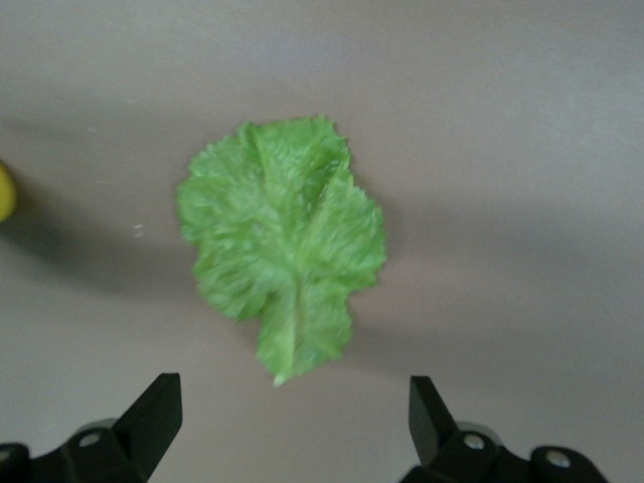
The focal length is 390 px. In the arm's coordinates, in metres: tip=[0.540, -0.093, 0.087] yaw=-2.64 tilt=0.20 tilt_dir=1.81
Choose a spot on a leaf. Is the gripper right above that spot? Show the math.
Leaf: at (276, 216)
Where the gripper would land: (311, 306)
Gap right in the image ≈ -0.018 m
Gap up in the image ≈ 0.055 m
Image right, in the arm's axes = (cos(yaw), sin(yaw)) = (cos(-2.64), sin(-2.64)) = (-0.877, -0.481)
Image up, in the arm's axes = (-sin(yaw), cos(yaw)) = (0.481, -0.877)
Move = gap right · image right + gap up · image up = -0.018 · (-0.877, -0.481) + 0.055 · (0.481, -0.877) = (0.042, -0.040) m
Goal = tip + move = (0.540, -0.093) + (0.042, -0.040) = (0.582, -0.133) m
Length of the move = √(0.042² + (-0.040)²) = 0.058 m
Lined up (within 0.02 m)? 0.058 ≥ 0.02, so no
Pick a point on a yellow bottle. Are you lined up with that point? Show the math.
Yellow bottle: at (7, 188)
Where the gripper would land: (311, 306)
Gap right in the image ≈ -0.179 m
Gap up in the image ≈ 0.070 m
Image right, in the arm's axes = (cos(yaw), sin(yaw)) = (cos(-2.64), sin(-2.64)) = (-0.877, -0.481)
Image up, in the arm's axes = (-sin(yaw), cos(yaw)) = (0.481, -0.877)
Move = gap right · image right + gap up · image up = -0.179 · (-0.877, -0.481) + 0.070 · (0.481, -0.877) = (0.191, 0.025) m
Goal = tip + move = (0.540, -0.093) + (0.191, 0.025) = (0.731, -0.068) m
Length of the move = √(0.191² + 0.025²) = 0.193 m
Lined up (within 0.02 m)? 0.193 ≥ 0.02, so no
